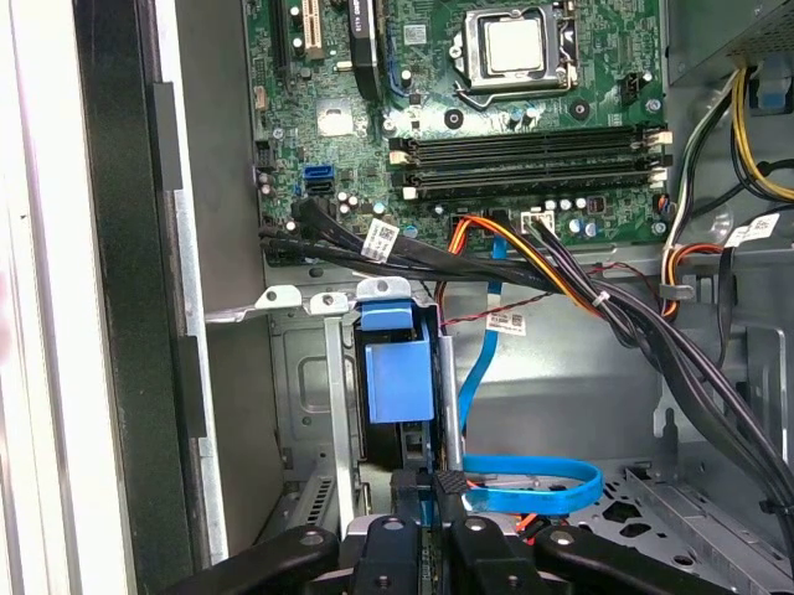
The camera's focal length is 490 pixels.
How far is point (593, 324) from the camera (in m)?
0.319
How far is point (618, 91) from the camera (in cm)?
29.2
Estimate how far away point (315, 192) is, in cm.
29.5
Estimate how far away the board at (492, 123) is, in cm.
29.1
